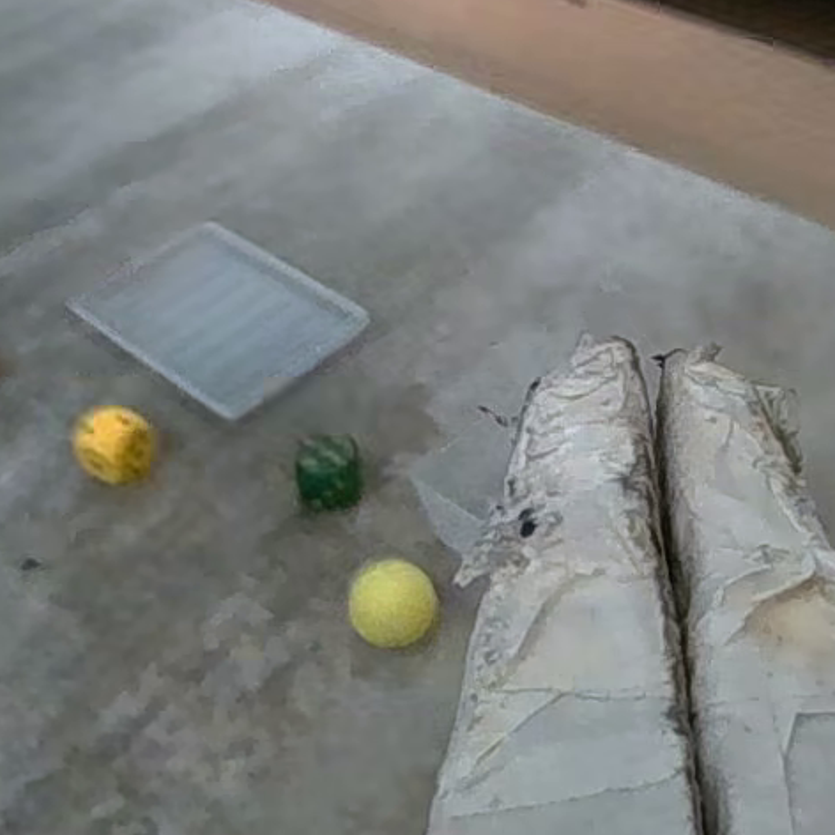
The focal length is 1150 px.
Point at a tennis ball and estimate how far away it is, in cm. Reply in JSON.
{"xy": [393, 595], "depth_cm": 83.5}
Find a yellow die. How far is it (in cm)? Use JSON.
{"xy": [110, 427], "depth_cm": 97.4}
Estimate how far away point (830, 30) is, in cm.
153.5
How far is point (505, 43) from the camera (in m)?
1.545
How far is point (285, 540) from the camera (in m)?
0.947
